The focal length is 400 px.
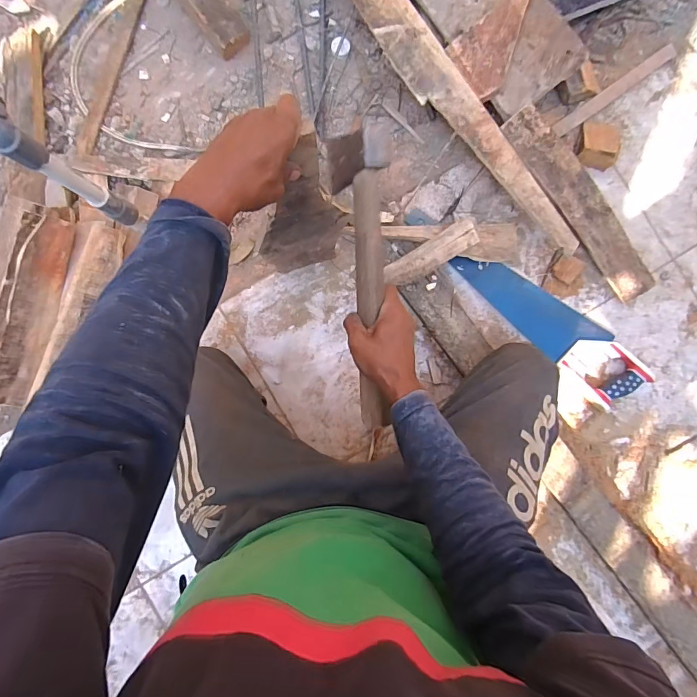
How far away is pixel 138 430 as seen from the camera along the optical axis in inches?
11.32

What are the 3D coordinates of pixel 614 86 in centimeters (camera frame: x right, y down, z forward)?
(52.9, -51.9, 80.3)

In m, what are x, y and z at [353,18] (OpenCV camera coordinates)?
(0.010, -0.710, 0.871)

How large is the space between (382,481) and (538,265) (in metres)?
0.532

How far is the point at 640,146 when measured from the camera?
81.6cm

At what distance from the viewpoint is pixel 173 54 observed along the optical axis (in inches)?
35.32

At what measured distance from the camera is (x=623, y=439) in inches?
30.87

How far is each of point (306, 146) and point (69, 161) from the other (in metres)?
0.699

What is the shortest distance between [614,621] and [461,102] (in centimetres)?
104.1

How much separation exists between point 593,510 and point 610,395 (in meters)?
0.214

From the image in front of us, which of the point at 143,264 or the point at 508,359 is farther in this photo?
the point at 508,359

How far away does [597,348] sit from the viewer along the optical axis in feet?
2.495

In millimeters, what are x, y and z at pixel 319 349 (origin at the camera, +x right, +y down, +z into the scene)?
(-58, 2, 794)

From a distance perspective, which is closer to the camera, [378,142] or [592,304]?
[378,142]

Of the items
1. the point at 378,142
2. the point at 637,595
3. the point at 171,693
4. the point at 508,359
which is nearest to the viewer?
the point at 171,693

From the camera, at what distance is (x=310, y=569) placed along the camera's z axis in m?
0.343

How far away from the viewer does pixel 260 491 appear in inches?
21.85

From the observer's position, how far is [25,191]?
85.1cm

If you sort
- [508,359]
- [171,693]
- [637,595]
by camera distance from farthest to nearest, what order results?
[637,595], [508,359], [171,693]

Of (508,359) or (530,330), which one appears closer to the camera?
(508,359)

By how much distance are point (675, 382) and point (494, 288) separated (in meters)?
0.393

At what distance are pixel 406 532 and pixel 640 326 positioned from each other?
0.638 meters

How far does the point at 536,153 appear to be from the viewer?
723mm
